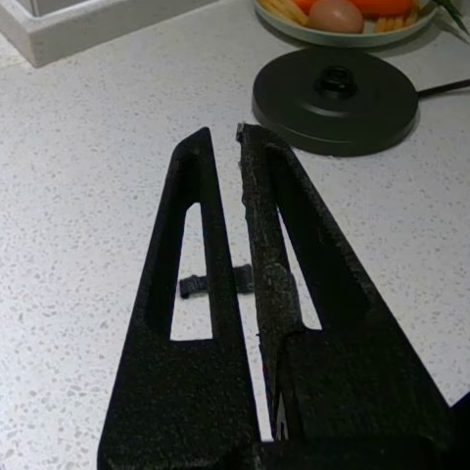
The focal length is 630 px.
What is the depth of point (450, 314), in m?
0.398
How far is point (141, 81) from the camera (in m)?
0.606
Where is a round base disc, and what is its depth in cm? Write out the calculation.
Position in the image: (334, 96)
Endpoints: (252, 98), (417, 107)
Span in the image = √((417 - 252)² + (107 - 98)²) = 165 px
Actual span ≈ 13.9 cm
Distance = focal length · actual span / span in the image = 630 · 13.9 / 165 = 53.1 cm
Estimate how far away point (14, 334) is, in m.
0.405
